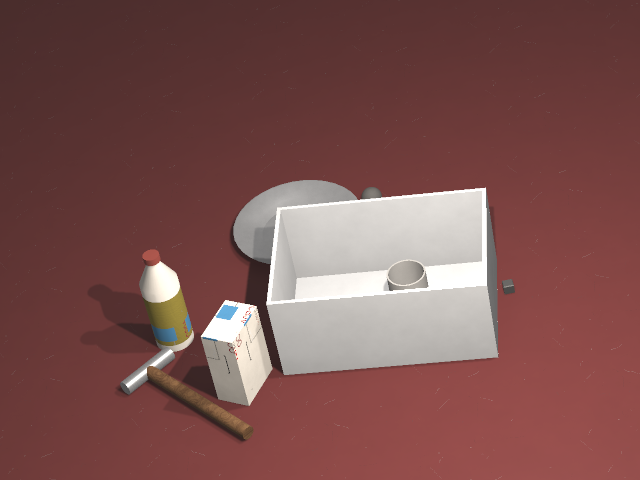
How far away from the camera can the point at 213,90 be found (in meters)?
4.32

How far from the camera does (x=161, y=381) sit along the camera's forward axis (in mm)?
3636

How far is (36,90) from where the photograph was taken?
4.43 m

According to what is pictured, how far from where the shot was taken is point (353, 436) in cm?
348.3

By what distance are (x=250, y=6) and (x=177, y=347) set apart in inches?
43.15

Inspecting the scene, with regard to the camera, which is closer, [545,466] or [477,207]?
[545,466]

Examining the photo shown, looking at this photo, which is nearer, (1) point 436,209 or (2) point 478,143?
(1) point 436,209

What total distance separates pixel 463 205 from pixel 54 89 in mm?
1148

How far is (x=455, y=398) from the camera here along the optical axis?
3511 millimetres

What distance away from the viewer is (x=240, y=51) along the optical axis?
4416mm

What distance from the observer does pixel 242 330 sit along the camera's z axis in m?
3.51

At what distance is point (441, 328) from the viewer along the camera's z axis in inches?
139.06

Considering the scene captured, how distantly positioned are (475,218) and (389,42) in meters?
0.77

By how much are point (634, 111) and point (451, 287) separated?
759 millimetres

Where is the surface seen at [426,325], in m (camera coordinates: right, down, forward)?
(0.183, 0.147, 3.529)

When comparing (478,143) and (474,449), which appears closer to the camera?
(474,449)

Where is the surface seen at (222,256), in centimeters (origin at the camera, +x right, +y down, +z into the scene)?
(-18.6, 3.1, 390.4)

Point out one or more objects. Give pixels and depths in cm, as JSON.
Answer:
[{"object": "box", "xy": [236, 352], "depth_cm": 350.4}]
